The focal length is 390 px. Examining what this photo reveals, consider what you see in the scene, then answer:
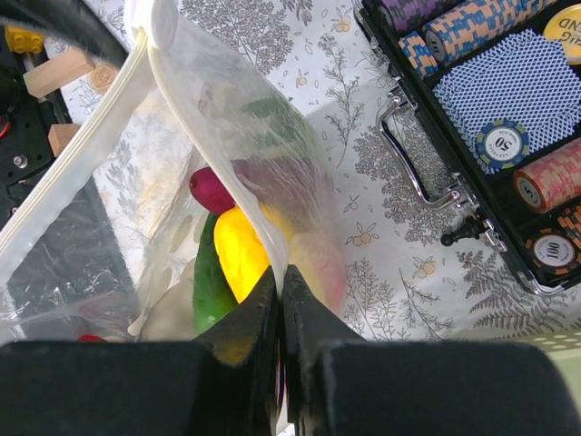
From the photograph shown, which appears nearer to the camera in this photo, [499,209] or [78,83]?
[499,209]

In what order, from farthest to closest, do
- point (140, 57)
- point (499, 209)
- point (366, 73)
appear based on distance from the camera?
1. point (366, 73)
2. point (499, 209)
3. point (140, 57)

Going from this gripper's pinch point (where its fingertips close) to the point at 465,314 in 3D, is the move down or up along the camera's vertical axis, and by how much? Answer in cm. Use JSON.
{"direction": "down", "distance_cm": 6.4}

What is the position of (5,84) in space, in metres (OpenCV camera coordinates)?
(-0.302, -0.141, 0.408)

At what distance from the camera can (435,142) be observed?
335 mm

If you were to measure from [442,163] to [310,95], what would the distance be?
0.14 meters

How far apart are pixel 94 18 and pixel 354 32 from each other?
291mm

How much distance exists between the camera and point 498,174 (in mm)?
326

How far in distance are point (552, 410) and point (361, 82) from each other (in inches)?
14.78

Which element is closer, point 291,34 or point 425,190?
point 425,190

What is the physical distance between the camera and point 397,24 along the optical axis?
0.33 meters

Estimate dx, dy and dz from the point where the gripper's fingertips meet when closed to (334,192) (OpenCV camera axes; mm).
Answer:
(44, -44, 221)

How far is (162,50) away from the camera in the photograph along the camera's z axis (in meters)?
0.12

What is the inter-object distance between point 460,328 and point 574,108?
20.3 cm

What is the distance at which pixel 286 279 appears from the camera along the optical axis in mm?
120

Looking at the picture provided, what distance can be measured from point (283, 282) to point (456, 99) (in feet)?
0.93

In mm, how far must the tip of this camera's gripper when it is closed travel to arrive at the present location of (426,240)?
239

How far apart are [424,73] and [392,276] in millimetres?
177

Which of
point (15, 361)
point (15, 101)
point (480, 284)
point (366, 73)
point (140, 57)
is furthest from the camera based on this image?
point (15, 101)

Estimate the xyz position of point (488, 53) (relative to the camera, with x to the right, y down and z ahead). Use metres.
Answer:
(0.166, -0.138, 0.330)

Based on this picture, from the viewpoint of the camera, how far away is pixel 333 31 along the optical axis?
0.38 meters

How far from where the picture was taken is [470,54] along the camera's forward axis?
33.4 centimetres

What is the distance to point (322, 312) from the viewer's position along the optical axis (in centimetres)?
9.3

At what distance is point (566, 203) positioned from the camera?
0.31 metres

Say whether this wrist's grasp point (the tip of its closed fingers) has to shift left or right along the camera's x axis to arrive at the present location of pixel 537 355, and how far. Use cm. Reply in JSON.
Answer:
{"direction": "right", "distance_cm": 2.5}

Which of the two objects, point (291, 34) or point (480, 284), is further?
point (291, 34)

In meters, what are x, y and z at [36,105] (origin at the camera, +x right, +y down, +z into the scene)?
(-0.281, -0.124, 0.428)
